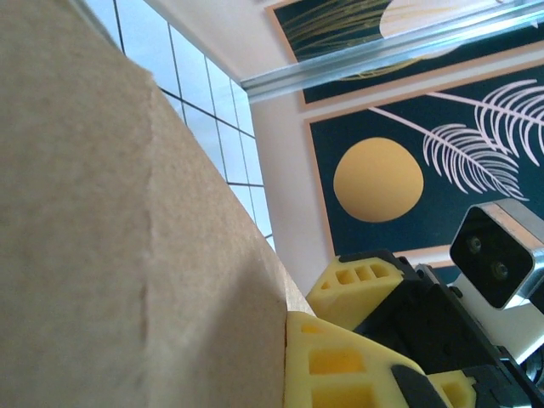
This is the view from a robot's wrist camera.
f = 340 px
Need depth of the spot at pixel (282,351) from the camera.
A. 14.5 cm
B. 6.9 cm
B
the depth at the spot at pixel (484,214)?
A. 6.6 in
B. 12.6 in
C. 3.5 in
A
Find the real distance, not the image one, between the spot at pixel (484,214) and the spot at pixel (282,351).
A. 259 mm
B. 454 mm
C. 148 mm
C
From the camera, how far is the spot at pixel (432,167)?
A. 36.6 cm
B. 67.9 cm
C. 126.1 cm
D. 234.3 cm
B
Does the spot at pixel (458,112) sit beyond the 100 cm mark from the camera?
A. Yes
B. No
B
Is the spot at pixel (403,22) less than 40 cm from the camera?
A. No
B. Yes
A
